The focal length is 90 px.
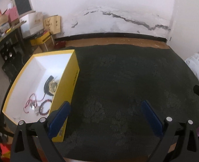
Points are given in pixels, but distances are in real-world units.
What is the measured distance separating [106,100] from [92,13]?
1516mm

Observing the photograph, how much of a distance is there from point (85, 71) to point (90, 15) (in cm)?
137.2

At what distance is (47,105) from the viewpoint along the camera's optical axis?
0.289m

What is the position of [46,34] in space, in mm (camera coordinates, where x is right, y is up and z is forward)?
(-842, 695, 1041)

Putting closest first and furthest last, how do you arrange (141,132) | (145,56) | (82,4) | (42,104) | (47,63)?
1. (141,132)
2. (42,104)
3. (47,63)
4. (145,56)
5. (82,4)

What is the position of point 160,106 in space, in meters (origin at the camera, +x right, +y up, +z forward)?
(0.222, -0.097, 0.261)

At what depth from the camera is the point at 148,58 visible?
16.85 inches

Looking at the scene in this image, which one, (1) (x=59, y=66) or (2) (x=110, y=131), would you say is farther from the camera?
(1) (x=59, y=66)

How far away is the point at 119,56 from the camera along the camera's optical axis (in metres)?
0.442

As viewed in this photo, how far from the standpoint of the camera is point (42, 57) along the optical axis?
1.129ft

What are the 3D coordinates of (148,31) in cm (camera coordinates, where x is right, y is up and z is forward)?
(99.5, 99.7, 138.5)

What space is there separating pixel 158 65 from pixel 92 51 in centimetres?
37.7

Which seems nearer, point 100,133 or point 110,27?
point 100,133

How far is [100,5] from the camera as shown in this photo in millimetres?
1070

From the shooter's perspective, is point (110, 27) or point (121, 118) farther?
point (110, 27)

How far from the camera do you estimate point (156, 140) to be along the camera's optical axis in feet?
0.619

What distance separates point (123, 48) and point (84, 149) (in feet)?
1.732

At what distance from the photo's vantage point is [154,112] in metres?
0.078

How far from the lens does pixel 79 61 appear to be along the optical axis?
43.3 cm

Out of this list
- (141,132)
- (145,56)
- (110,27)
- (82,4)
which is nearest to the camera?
(141,132)

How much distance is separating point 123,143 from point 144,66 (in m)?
0.347

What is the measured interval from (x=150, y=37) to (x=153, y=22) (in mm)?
359

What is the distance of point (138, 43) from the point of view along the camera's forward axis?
1393 mm
